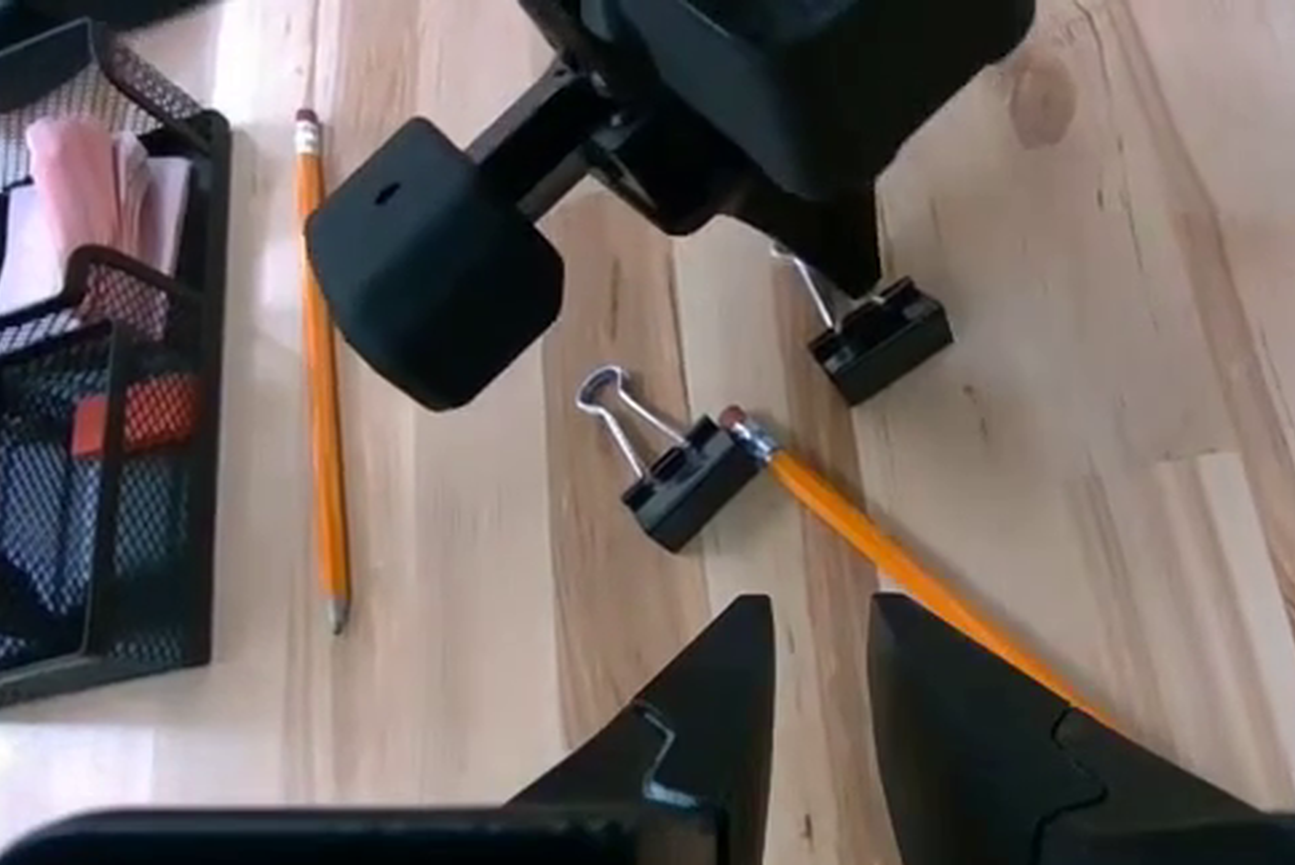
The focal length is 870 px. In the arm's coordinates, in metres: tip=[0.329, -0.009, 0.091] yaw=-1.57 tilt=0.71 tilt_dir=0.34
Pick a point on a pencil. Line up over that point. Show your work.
Pencil: at (309, 132)
Where the gripper would land: (924, 701)
Error right in the picture ~ -0.202 m
Error up in the picture ~ 0.198 m
Picture right, in the arm's axes = (cos(yaw), sin(yaw)) = (cos(-1.57), sin(-1.57)) = (0.001, -1.000)
Picture up, in the arm's axes = (-sin(yaw), cos(yaw)) = (1.000, 0.001)
Move = error right * picture right + error up * picture up = -0.202 * (0.001, -1.000) + 0.198 * (1.000, 0.001) = (0.198, 0.202) m
Goal = tip + move = (0.329, -0.009) + (0.198, 0.202) = (0.527, 0.193) m
Length of the move = sqrt(0.198**2 + 0.202**2) = 0.283 m
Lined up to begin with (within 0.02 m)? 0.283 >= 0.02, so no
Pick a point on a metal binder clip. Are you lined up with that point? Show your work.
Metal binder clip: at (683, 486)
Where the gripper would land: (924, 701)
Error right in the picture ~ -0.058 m
Error up in the picture ~ 0.055 m
Picture right, in the arm's axes = (cos(yaw), sin(yaw)) = (cos(-1.57), sin(-1.57)) = (0.001, -1.000)
Picture up, in the arm's axes = (-sin(yaw), cos(yaw)) = (1.000, 0.001)
Move = error right * picture right + error up * picture up = -0.058 * (0.001, -1.000) + 0.055 * (1.000, 0.001) = (0.055, 0.058) m
Goal = tip + move = (0.329, -0.009) + (0.055, 0.058) = (0.384, 0.049) m
Length of the move = sqrt(0.055**2 + 0.058**2) = 0.080 m
Lined up (within 0.02 m)? 0.080 >= 0.02, so no
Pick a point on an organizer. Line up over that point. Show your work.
Organizer: at (60, 392)
Where the gripper would land: (924, 701)
Error right in the picture ~ -0.277 m
Error up in the picture ~ 0.103 m
Picture right, in the arm's axes = (cos(yaw), sin(yaw)) = (cos(-1.57), sin(-1.57)) = (0.001, -1.000)
Picture up, in the arm's axes = (-sin(yaw), cos(yaw)) = (1.000, 0.001)
Move = error right * picture right + error up * picture up = -0.277 * (0.001, -1.000) + 0.103 * (1.000, 0.001) = (0.103, 0.277) m
Goal = tip + move = (0.329, -0.009) + (0.103, 0.277) = (0.432, 0.268) m
Length of the move = sqrt(0.103**2 + 0.277**2) = 0.296 m
Lined up to begin with (within 0.02 m)? 0.296 >= 0.02, so no
